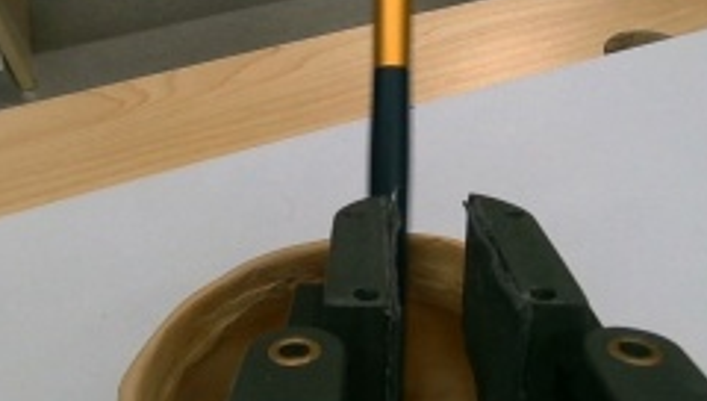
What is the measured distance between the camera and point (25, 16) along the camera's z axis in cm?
144.1

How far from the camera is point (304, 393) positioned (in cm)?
6.3

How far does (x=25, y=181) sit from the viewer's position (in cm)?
27.7

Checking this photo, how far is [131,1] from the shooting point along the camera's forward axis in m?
1.521

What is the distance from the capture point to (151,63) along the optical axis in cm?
135.3

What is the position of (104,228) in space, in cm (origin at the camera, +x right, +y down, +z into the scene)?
(-8.9, 1.0, 23.1)

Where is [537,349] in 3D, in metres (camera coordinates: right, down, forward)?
(0.022, 0.018, 0.077)

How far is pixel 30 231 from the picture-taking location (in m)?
0.230

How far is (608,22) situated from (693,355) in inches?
8.74

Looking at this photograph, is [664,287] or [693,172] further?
[693,172]

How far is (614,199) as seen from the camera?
234 millimetres

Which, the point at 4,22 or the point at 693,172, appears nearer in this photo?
the point at 693,172

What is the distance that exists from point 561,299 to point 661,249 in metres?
0.163

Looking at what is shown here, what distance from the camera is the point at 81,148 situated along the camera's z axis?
11.41 inches

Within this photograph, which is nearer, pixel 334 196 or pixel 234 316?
pixel 234 316

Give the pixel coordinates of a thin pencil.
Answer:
(387, 84)

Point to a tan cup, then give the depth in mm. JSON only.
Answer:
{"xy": [184, 349], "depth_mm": 109}

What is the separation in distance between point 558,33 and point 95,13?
1388 mm

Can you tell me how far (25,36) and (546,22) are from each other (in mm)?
1321
